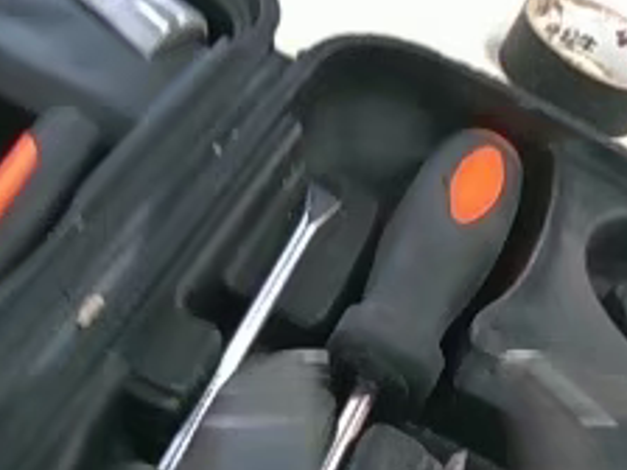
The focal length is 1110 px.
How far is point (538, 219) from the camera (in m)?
0.24
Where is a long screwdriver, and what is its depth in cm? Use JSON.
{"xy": [460, 202], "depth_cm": 23.3}
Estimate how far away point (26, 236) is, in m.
0.18
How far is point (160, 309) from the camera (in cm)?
18.6
